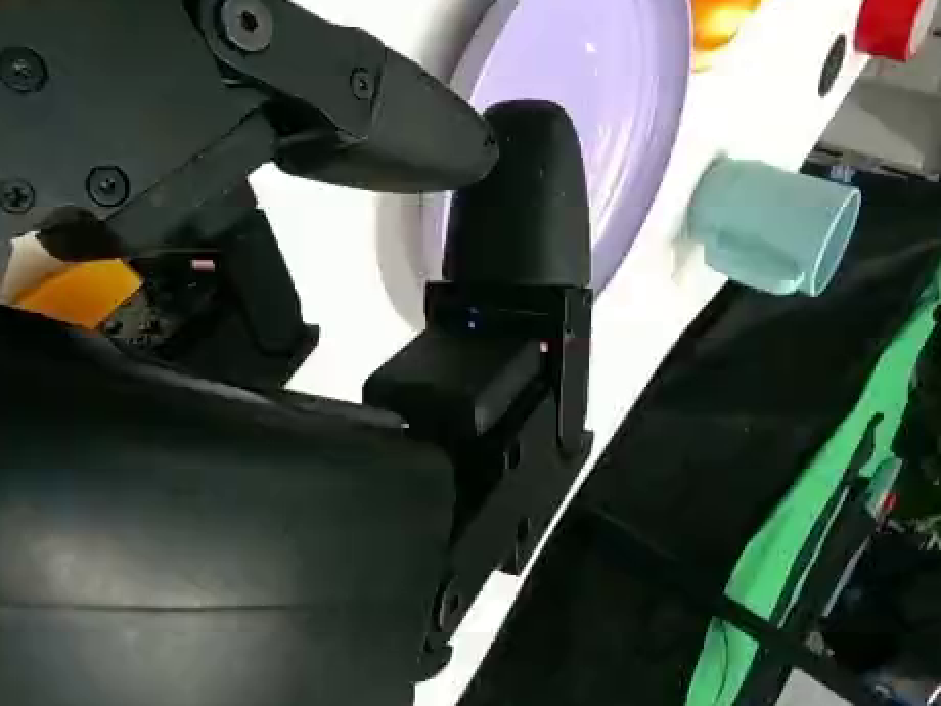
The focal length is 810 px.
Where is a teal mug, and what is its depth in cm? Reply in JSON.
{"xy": [774, 230], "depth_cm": 52.8}
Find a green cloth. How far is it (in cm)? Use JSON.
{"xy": [768, 559], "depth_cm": 92.5}
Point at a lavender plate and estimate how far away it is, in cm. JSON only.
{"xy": [592, 31], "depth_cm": 36.0}
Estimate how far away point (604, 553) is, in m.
0.91
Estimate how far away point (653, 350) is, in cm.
61.6
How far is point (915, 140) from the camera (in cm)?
203.5
